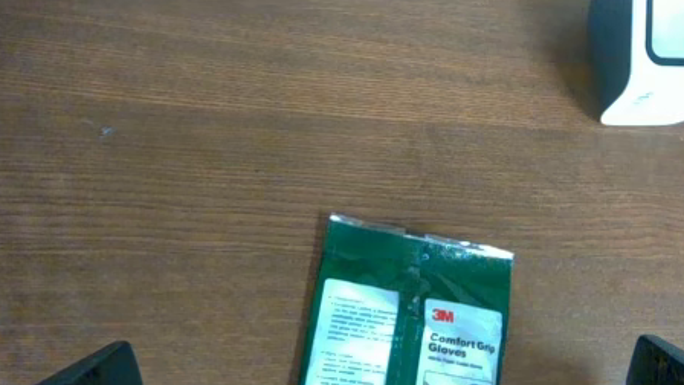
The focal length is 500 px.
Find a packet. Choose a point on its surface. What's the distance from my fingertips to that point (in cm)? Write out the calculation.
Where the fingertips would meet: pixel (383, 367), depth ≈ 9.5 cm
Packet: pixel (408, 323), depth ≈ 34.1 cm
Forward = object depth − fingertip depth = 34.1 − 9.5 = 24.6 cm
Right of the fingertips ≈ 1.5 cm
Down from the fingertips ≈ 5.6 cm
Distance = √(forward² + right² + down²) = √(24.6² + 1.5² + 5.6²) = 25.3 cm
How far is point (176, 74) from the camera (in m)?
0.36
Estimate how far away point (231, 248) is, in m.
0.34
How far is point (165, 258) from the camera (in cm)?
32.5
